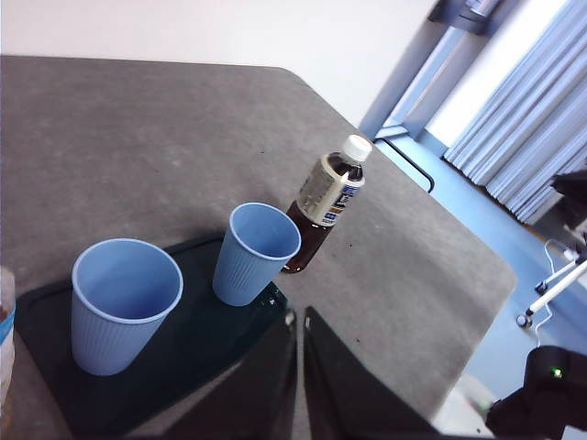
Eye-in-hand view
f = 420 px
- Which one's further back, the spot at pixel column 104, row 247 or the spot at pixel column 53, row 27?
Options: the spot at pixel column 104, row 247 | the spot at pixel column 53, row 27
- the spot at pixel column 53, row 27
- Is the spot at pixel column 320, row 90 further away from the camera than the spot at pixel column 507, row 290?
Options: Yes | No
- Yes
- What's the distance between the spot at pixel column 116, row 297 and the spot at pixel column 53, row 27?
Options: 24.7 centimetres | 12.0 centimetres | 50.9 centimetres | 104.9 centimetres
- 50.9 centimetres
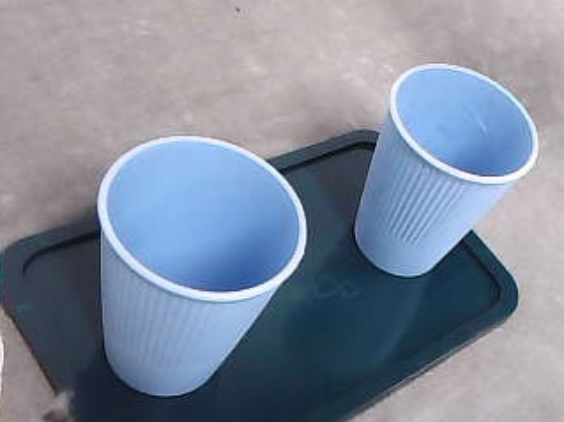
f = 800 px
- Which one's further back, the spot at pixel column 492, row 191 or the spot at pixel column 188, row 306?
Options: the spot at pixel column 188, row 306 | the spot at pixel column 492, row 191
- the spot at pixel column 492, row 191
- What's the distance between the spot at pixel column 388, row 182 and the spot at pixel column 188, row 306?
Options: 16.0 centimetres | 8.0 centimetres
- 16.0 centimetres
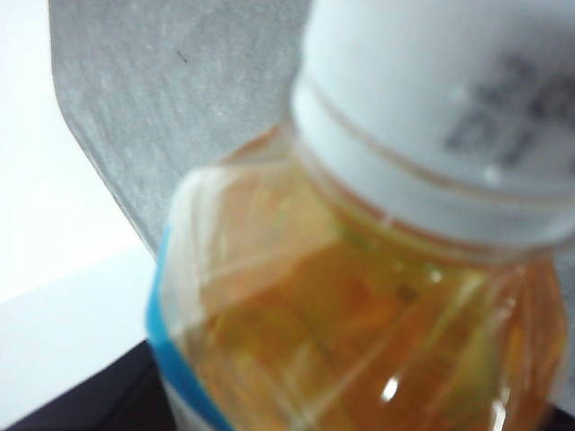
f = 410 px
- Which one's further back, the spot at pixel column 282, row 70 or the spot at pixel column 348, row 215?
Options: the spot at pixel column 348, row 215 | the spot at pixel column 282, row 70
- the spot at pixel column 282, row 70
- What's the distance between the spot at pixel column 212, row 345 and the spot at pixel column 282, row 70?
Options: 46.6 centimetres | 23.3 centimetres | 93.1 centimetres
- 23.3 centimetres
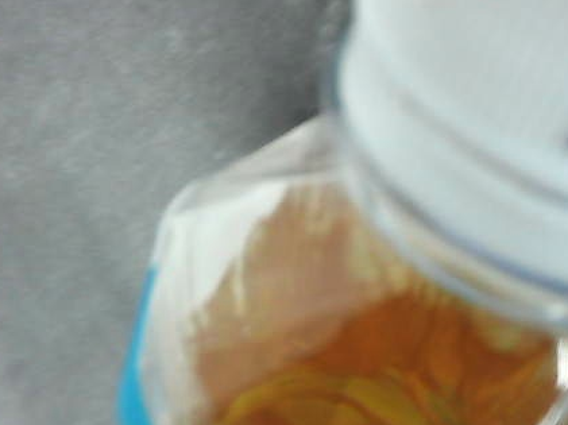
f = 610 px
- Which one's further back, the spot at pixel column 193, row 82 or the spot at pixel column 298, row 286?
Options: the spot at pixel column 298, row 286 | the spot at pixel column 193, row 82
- the spot at pixel column 193, row 82
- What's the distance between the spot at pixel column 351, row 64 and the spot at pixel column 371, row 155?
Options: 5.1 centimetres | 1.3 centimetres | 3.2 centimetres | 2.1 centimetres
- 5.1 centimetres
